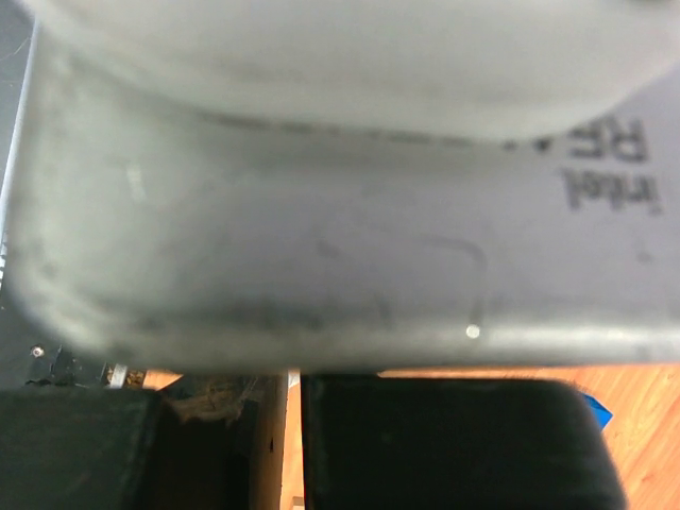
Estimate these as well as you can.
Relative to the camera, point [15, 103] sits at a depth of 32 centimetres.
The real-world distance between point [7, 459] and point [15, 103] is approximately 39 centimetres.
Point [546, 398] and point [615, 412] sit about 61 centimetres from each other.
Checking point [7, 459] against point [615, 412], the one with less depth is point [7, 459].
Going straight from point [650, 460] to point [410, 491] covers 71 centimetres.
The estimated depth of point [546, 398] from the camera is 3 centimetres.
The distance from the camera to point [439, 391] is 3 centimetres.
The camera is separated from point [410, 491] by 3 centimetres.
